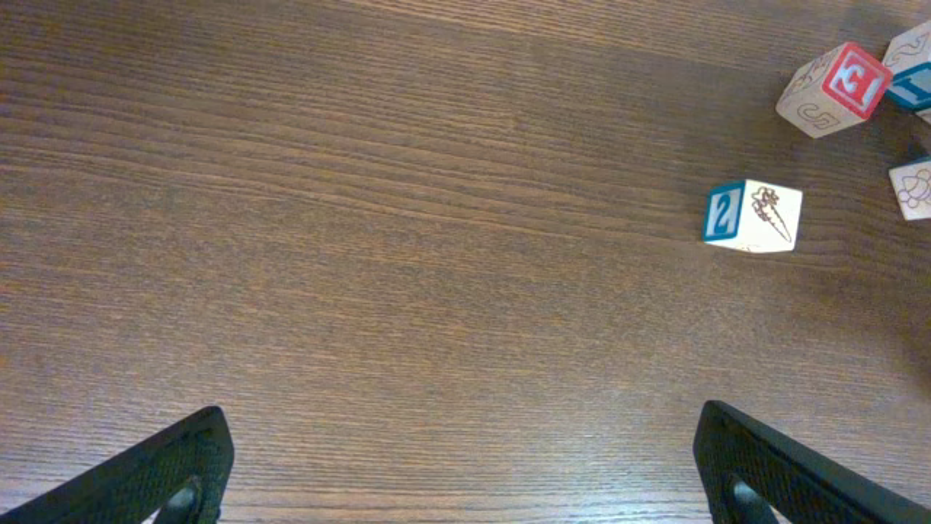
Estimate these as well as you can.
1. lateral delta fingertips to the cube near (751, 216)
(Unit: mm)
Roughly 139 millimetres right.
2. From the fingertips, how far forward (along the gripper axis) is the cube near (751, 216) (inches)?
The cube near (751, 216) is 5.7 inches ahead.
